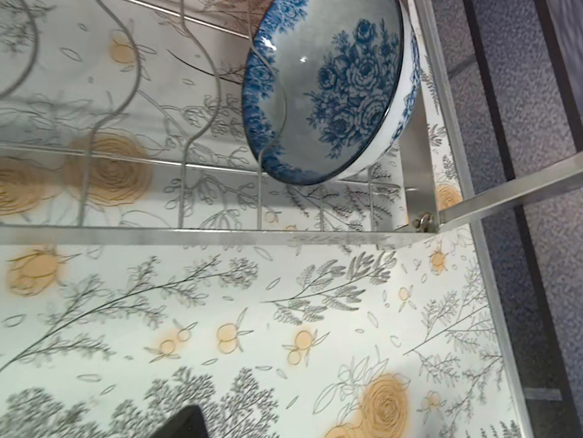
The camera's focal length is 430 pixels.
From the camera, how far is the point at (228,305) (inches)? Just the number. 10.7
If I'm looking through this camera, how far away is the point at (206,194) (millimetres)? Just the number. 281
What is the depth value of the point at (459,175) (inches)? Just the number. 17.5
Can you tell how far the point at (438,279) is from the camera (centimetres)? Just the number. 35.1
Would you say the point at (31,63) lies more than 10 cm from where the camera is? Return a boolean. true
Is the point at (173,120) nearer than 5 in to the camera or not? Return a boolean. false
